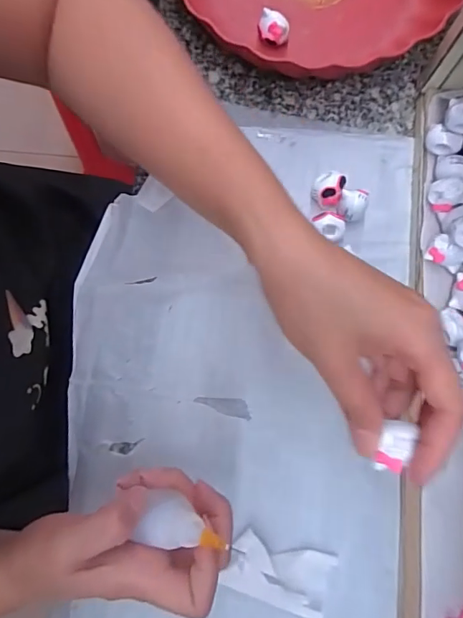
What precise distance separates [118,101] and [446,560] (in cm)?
34.2

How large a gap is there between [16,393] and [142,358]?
8.1cm

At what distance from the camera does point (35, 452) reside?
0.303 metres

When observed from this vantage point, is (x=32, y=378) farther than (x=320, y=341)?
Yes

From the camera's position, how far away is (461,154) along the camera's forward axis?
307 millimetres

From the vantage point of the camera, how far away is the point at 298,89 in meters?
0.351

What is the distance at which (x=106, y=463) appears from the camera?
12.37 inches

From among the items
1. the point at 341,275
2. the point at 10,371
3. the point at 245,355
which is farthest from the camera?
the point at 245,355

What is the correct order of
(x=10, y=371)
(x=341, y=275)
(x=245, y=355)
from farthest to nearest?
(x=245, y=355), (x=10, y=371), (x=341, y=275)

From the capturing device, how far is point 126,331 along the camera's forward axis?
0.323 metres

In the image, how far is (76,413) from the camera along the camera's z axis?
332 mm

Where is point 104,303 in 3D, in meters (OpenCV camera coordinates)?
(-0.088, -0.006, 0.319)

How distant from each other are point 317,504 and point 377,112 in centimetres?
30.0

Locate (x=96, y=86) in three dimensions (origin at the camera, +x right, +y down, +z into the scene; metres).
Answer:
(-0.073, -0.123, 0.238)

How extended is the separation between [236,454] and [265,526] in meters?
0.049

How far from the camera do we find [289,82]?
1.152 ft

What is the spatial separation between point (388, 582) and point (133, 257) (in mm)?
277

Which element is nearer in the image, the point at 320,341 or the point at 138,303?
the point at 320,341

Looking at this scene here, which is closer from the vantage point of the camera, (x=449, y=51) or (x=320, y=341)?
(x=320, y=341)

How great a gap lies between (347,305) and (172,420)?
0.177 metres

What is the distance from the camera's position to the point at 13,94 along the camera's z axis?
684 millimetres

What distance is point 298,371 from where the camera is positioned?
31.1cm

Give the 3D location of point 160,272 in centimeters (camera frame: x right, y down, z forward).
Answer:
(-5.0, -2.9, 32.1)
